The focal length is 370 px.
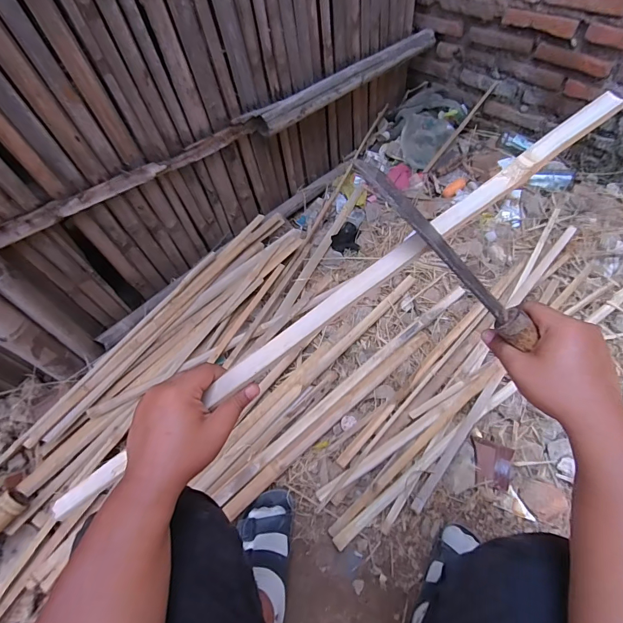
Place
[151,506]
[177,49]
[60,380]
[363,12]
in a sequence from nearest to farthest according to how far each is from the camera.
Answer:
[151,506] → [177,49] → [60,380] → [363,12]

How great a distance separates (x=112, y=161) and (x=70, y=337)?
1.316 ft

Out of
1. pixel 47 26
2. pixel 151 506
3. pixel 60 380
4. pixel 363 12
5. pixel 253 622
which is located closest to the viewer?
pixel 151 506

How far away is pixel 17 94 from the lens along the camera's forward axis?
25.61 inches

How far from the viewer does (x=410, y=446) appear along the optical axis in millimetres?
777

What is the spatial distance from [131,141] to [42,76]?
0.568ft

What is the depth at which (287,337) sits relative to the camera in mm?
383

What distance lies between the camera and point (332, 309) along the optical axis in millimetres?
380

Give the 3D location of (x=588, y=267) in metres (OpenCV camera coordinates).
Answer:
(0.760, -0.121, 0.979)

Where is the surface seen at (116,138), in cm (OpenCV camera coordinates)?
(-40.9, -36.4, 79.0)

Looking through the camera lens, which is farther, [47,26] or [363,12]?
[363,12]

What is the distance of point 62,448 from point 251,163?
84.6cm

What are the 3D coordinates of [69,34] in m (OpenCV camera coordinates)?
(-0.429, -0.492, 0.669)

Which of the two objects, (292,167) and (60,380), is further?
(292,167)

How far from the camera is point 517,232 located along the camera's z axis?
1.097 metres

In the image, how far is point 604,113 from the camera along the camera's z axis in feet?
1.184

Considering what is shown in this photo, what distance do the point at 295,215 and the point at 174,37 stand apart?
570 millimetres

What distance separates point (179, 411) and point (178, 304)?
0.665 meters

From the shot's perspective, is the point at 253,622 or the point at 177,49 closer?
the point at 253,622

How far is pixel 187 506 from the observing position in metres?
0.403

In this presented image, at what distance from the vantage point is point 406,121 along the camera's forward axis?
130.0 cm

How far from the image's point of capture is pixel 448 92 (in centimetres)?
145.2

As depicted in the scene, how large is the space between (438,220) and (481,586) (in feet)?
1.170
